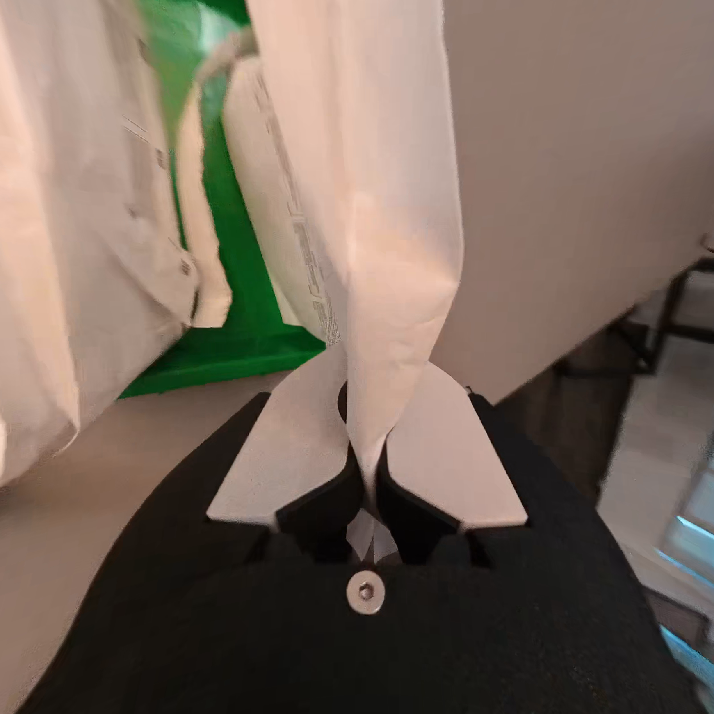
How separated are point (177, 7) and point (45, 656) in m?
0.576

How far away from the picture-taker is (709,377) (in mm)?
2826

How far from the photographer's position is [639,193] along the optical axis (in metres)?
0.635

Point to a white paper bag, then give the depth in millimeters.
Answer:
(384, 192), 53 millimeters

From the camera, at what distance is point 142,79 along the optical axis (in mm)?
209

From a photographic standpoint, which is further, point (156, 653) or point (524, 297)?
point (524, 297)

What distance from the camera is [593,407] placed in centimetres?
308.4

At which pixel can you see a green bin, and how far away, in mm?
[251, 286], 307 mm

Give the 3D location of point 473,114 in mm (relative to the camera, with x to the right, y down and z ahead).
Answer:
(131, -269, 370)

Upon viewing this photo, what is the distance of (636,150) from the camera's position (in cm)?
57.8

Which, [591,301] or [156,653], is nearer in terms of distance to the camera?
[156,653]

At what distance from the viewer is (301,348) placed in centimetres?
30.8

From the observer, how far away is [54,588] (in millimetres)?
322

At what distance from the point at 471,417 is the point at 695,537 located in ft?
17.664

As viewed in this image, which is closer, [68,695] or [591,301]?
[68,695]

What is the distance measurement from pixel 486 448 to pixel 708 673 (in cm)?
620.1

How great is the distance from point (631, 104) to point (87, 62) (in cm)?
73.1

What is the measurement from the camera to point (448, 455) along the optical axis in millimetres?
75

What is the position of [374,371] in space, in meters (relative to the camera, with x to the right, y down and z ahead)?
(0.004, 0.003, 0.065)
